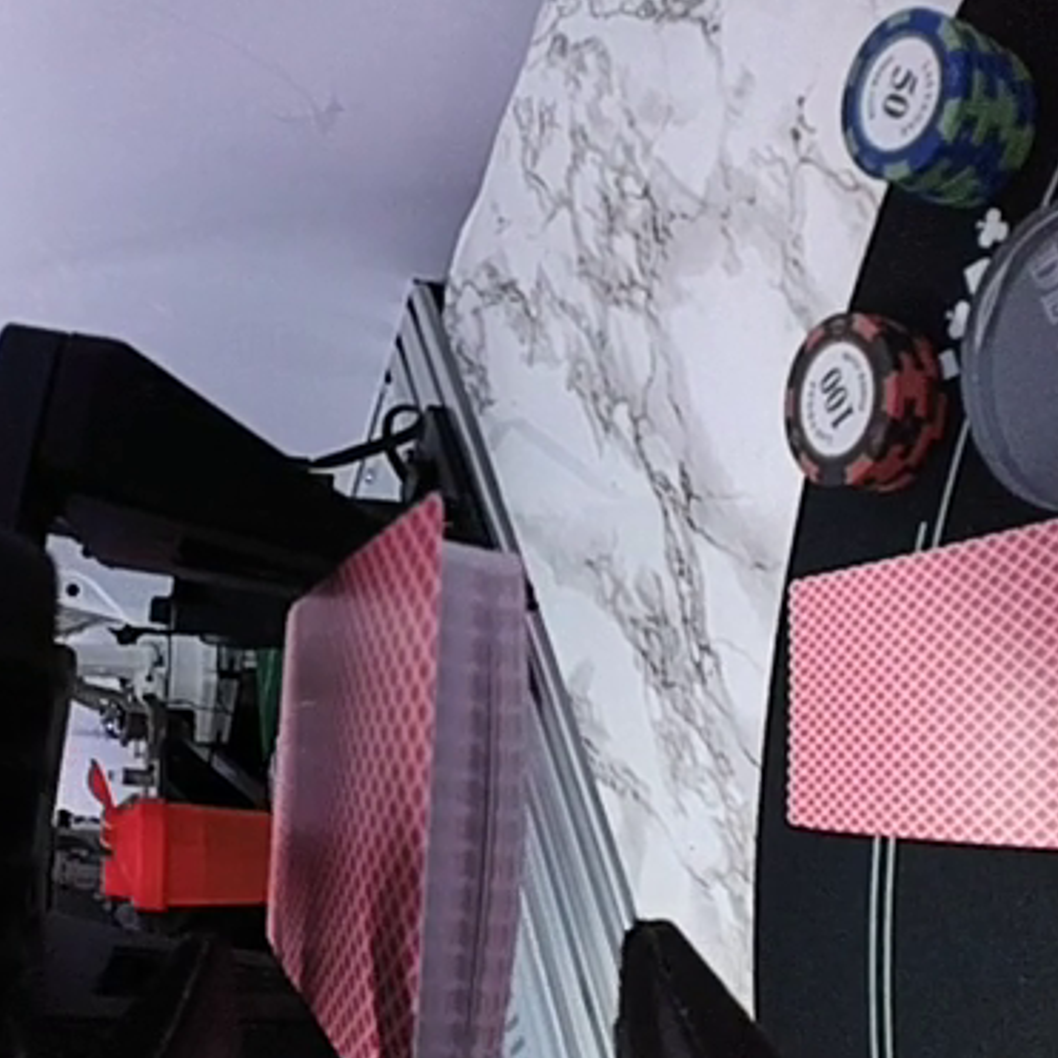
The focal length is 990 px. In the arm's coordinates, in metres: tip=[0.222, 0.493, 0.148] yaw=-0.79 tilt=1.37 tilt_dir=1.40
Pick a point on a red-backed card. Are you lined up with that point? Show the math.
Red-backed card: at (945, 668)
Spot straight below the gripper: (429, 976)
Gap right in the picture ≈ -0.037 m (measured in the arm's xy plane; from this camera angle, the point appears right of the landing spot)
Gap up in the picture ≈ 0.051 m
Picture right, in the arm's axes = (cos(yaw), sin(yaw)) = (cos(-0.79), sin(-0.79)) = (0.704, -0.710)
Picture up, in the arm's axes = (-sin(yaw), cos(yaw)) = (0.710, 0.704)
Move = gap right × picture right + gap up × picture up = -0.037 × (0.704, -0.710) + 0.051 × (0.710, 0.704) = (0.010, 0.062) m
Target = tip + move = (0.222, 0.493) + (0.010, 0.062) = (0.232, 0.555) m
Distance to move = √(0.010² + 0.062²) = 0.063 m
Lined up (within 0.02 m)? 0.063 ≥ 0.02, so no
